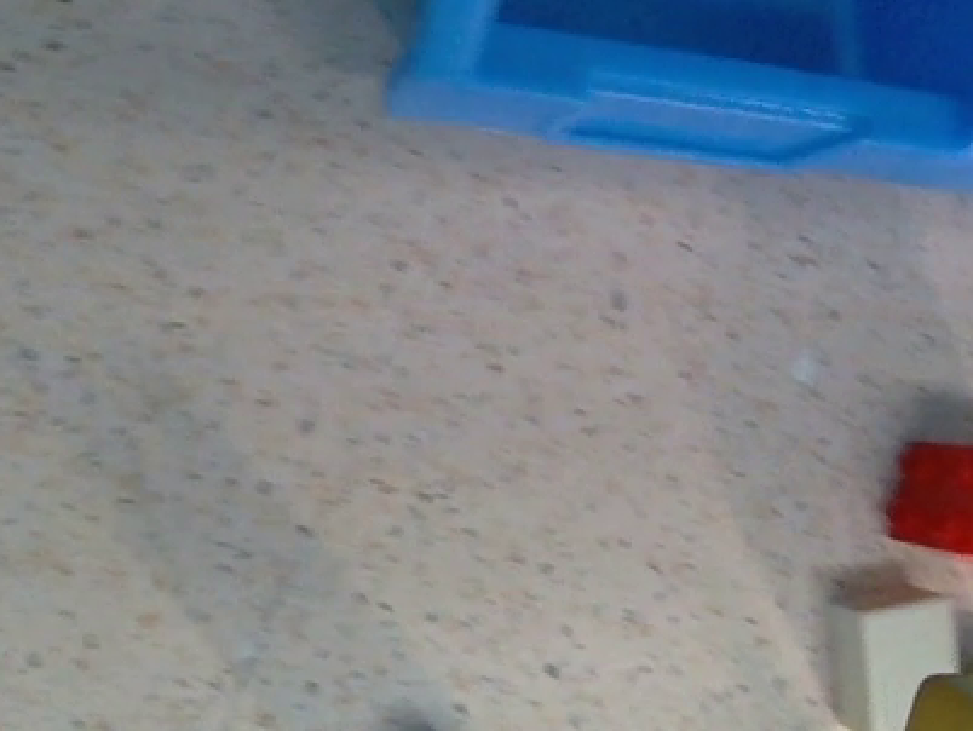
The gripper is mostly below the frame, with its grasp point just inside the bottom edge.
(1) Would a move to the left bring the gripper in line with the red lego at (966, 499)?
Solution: no
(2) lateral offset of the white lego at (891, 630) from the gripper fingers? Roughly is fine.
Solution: The left/right displacement of the white lego at (891, 630) relative to the tool tip is 13 cm to the right.
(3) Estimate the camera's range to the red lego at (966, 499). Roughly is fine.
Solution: The red lego at (966, 499) is at a depth of 27 cm.
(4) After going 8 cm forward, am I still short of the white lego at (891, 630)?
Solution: yes
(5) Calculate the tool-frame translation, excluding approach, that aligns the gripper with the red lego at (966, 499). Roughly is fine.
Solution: Aligning the claw with the red lego at (966, 499) in the gripper frame takes 15 cm to the right and 8 cm down.
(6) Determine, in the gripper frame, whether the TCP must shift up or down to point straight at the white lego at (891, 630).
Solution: In the gripper's own frame, the vertical direction toward the white lego at (891, 630) is down.
